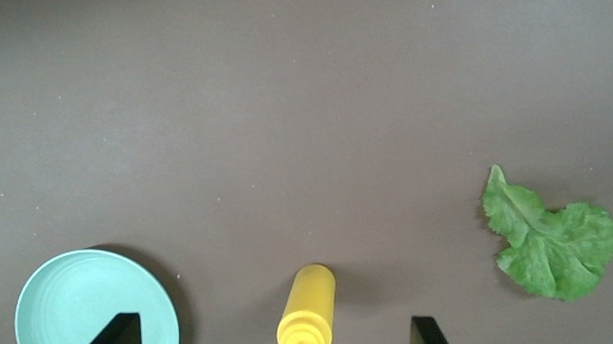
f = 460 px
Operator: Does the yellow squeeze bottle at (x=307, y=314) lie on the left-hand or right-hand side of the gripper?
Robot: right
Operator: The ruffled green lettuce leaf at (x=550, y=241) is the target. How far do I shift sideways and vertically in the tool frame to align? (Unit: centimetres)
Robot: right: 27.4 centimetres; down: 6.6 centimetres
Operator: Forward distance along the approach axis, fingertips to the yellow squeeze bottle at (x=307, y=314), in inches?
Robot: roughly 8.6 inches
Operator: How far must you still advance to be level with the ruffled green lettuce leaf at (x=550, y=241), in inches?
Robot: roughly 12.6 inches
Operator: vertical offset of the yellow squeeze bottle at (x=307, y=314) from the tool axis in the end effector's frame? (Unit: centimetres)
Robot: down: 9.9 centimetres
